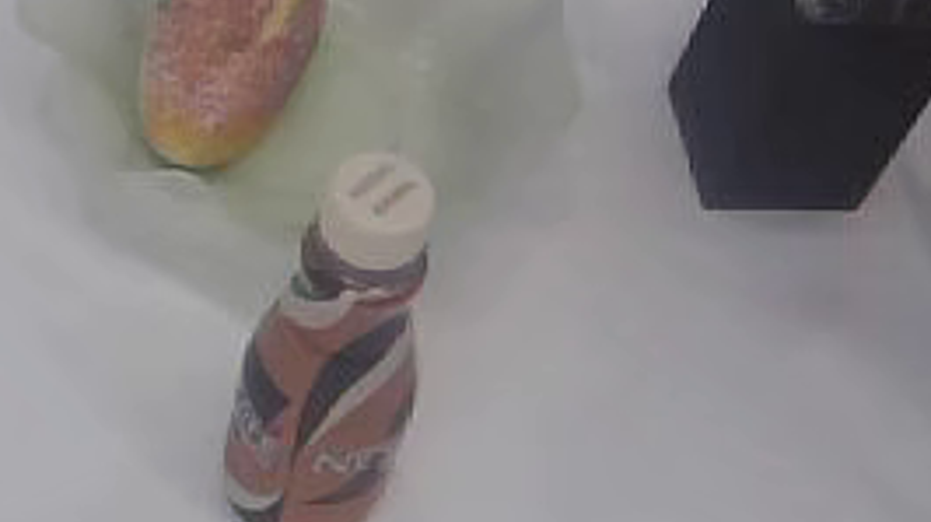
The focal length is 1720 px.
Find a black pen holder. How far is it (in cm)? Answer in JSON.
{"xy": [796, 106], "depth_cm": 67.1}
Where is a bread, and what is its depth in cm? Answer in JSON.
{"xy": [236, 36], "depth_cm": 65.6}
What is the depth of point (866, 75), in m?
0.66
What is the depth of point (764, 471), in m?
0.65
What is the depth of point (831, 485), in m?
0.65
